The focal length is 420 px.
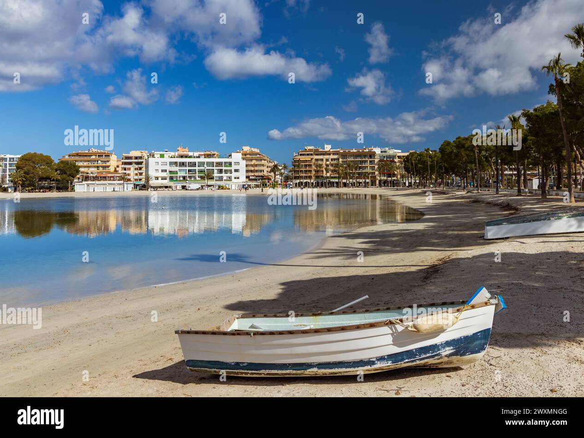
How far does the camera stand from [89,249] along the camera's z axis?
27147 mm

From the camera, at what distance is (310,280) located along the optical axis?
16.1m

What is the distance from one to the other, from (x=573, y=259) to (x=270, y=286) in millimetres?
10031

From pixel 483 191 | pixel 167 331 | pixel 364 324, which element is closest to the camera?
pixel 364 324

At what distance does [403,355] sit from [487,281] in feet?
21.6

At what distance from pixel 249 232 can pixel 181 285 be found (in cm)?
1986

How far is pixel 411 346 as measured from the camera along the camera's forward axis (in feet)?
21.5

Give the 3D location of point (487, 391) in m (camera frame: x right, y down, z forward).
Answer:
(2.79, 2.47, 6.06)

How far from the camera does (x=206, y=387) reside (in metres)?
7.09

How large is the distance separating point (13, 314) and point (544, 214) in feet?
74.3

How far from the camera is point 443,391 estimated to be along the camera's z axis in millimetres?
6194

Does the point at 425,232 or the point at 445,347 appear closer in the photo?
the point at 445,347

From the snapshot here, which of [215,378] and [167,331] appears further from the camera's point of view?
[167,331]

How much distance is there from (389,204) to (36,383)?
6580cm

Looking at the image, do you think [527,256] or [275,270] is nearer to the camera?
[527,256]

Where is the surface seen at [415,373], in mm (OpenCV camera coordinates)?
(2006, 2519, 6913)

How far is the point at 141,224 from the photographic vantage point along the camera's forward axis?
43351mm

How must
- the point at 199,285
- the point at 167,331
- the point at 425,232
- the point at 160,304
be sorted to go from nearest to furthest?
the point at 167,331 < the point at 160,304 < the point at 199,285 < the point at 425,232

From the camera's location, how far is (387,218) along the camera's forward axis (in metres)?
44.3

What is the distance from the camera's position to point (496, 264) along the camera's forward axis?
14.2m

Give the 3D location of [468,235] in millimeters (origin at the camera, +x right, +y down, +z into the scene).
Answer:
(10281, 975, 24683)

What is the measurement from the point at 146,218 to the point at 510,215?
39.1 meters

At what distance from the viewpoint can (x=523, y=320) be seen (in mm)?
8654
